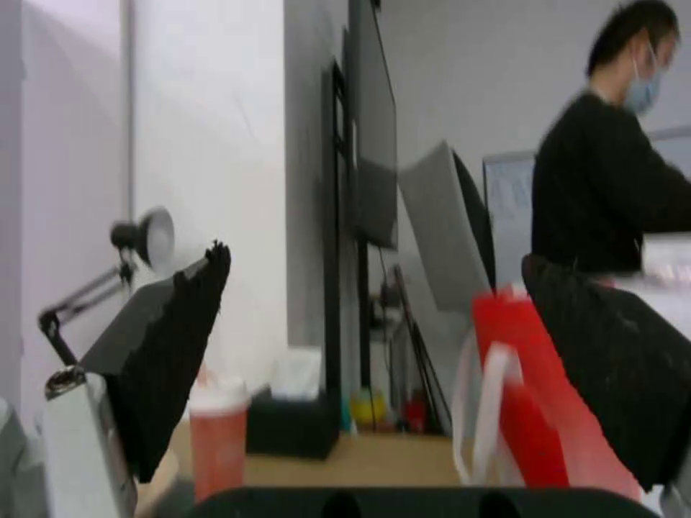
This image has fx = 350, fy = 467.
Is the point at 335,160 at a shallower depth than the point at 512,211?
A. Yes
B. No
A.
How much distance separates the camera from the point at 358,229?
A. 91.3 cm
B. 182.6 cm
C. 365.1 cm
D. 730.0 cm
A.
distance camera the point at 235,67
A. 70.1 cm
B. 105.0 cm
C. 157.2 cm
B.
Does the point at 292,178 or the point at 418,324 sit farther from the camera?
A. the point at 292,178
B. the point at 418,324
B.
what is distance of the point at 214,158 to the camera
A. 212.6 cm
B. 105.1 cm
B.
